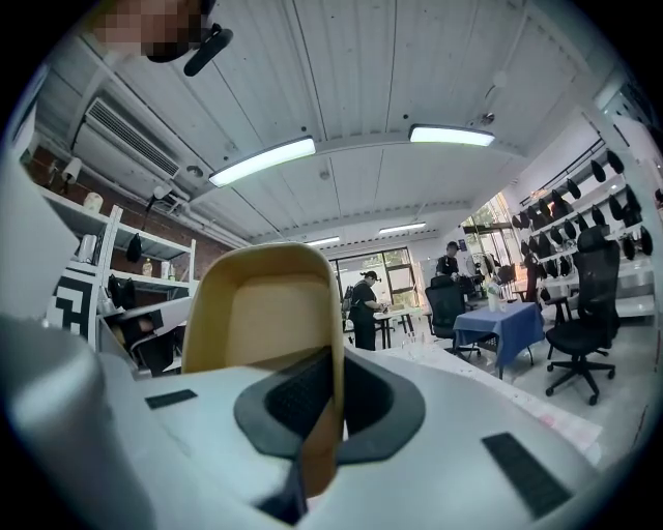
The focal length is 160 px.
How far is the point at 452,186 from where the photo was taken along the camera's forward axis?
102.87 inches

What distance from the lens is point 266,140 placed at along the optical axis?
4.669 ft

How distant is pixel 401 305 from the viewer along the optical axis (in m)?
2.489

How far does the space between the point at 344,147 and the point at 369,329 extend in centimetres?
238.8

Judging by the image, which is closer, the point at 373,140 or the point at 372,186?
the point at 373,140

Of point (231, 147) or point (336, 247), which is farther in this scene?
point (336, 247)

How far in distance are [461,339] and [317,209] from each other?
10.378ft

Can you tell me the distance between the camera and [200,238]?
7.657ft

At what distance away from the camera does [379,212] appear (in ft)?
11.334

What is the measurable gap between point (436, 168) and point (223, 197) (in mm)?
3598

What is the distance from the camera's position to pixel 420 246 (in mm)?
4988

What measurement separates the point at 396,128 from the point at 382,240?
400.9 cm

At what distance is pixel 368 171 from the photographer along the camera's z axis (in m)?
2.194

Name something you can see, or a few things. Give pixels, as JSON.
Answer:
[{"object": "container", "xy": [264, 332]}]

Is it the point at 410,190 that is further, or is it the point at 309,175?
the point at 410,190

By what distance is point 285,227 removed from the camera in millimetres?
3556

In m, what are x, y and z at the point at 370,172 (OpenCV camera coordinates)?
(0.575, -1.501, 2.221)

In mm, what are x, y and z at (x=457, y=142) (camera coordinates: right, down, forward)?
(1421, -1440, 1226)
